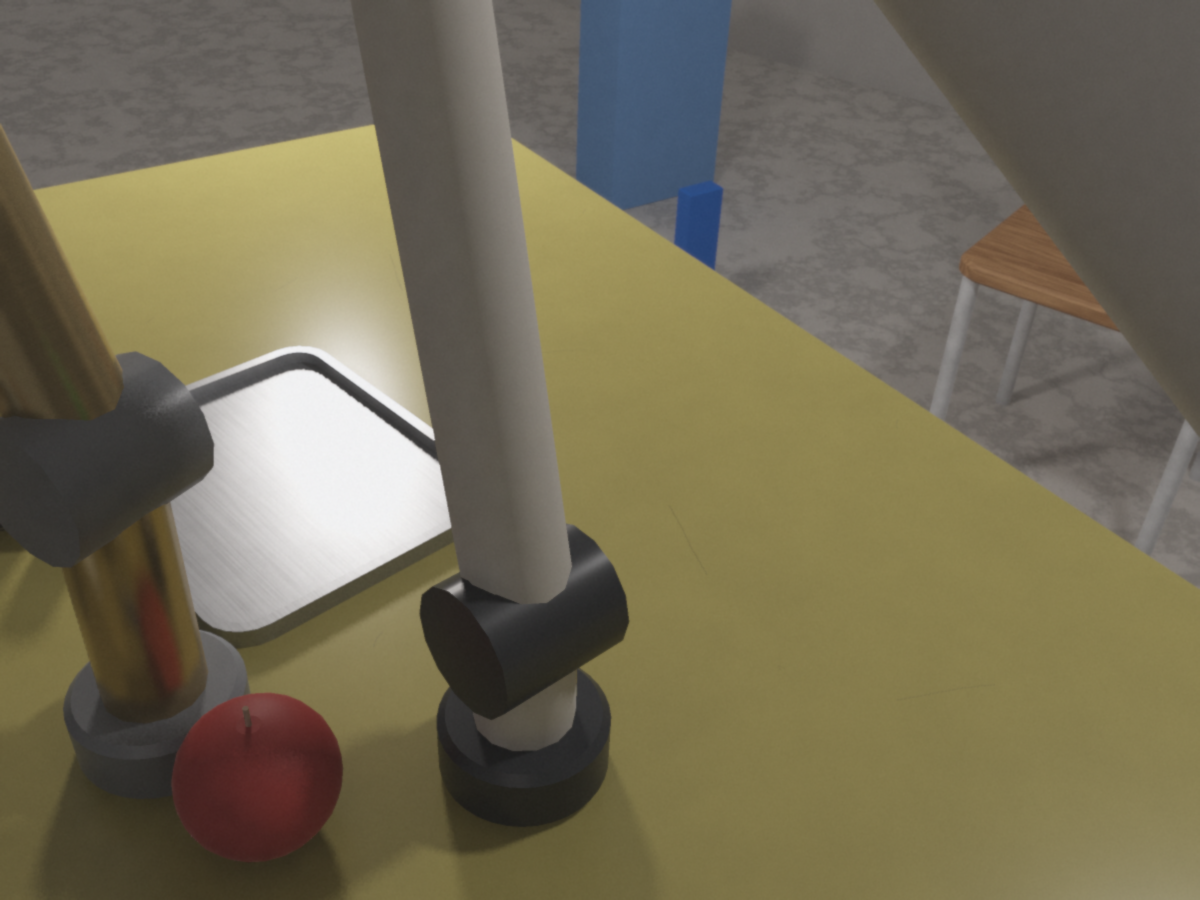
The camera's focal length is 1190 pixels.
1. As seen in the photo, which lies farther from the camera: the tray located at <303, 495> or the surface at <946, 389>?
1. the surface at <946, 389>
2. the tray located at <303, 495>
1. the surface at <946, 389>
2. As seen in the photo, which lies farther from the camera: the surface at <1007, 34> or the surface at <342, 443>?
1. the surface at <342, 443>
2. the surface at <1007, 34>
1. the surface at <342, 443>
3. As seen in the photo, which lies farther from the camera: the surface at <398, 462> or the surface at <509, 571>?
1. the surface at <509, 571>
2. the surface at <398, 462>
2. the surface at <398, 462>
4. As seen in the photo, which lies farther from the camera: the surface at <343, 192> or the surface at <350, 768>?
1. the surface at <343, 192>
2. the surface at <350, 768>
1. the surface at <343, 192>
